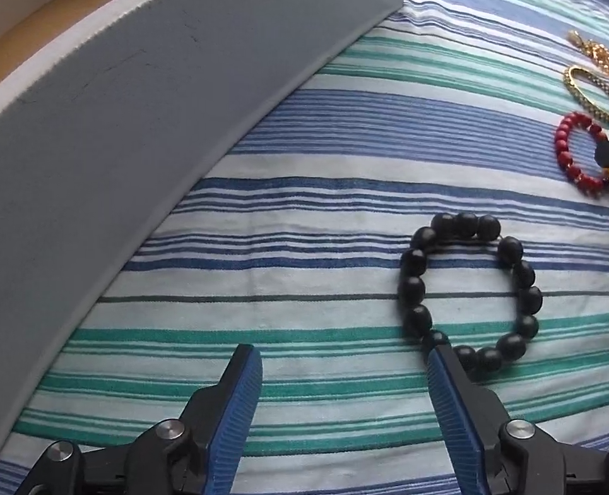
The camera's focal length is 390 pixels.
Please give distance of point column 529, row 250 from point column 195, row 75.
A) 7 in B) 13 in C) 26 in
A) 7 in

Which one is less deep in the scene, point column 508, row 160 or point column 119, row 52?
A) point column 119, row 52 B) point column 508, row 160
A) point column 119, row 52

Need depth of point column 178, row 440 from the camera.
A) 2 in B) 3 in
B) 3 in

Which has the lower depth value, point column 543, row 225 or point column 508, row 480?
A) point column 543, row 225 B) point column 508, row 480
B) point column 508, row 480

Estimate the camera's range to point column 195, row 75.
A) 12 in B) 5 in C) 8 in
B) 5 in

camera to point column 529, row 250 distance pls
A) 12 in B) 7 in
B) 7 in

